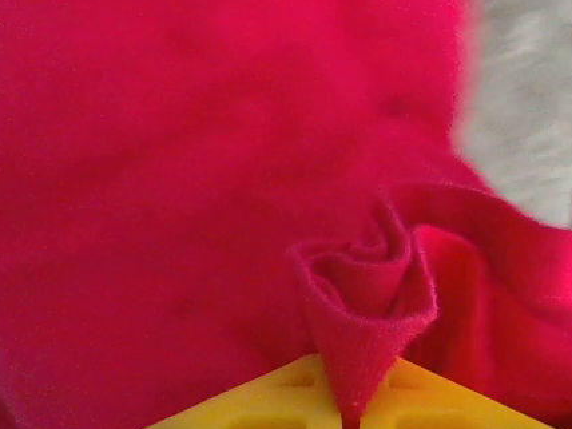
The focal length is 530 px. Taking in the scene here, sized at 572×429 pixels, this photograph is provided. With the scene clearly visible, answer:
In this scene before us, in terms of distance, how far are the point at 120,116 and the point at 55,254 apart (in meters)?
0.045

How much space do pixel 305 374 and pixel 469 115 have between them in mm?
244

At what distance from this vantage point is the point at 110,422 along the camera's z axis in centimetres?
15.0

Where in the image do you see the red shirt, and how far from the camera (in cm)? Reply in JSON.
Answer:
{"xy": [175, 135], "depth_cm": 18.0}

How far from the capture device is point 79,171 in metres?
0.161

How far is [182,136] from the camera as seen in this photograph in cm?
18.2

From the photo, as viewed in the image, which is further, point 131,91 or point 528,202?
point 528,202

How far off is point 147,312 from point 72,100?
0.067 metres

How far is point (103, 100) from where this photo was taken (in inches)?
6.44

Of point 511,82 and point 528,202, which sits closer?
point 511,82

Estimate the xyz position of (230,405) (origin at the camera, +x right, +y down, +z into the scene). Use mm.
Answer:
(-7, 26, 75)

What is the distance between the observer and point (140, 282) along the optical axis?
6.73 inches

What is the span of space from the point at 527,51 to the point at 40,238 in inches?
11.90

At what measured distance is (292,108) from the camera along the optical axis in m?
0.207

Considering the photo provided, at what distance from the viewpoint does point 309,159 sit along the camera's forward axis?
209mm

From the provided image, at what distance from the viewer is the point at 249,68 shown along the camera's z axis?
0.195 metres

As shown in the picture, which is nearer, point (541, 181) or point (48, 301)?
point (48, 301)

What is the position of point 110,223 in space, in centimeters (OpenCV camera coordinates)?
(-5.4, 0.3, 16.8)
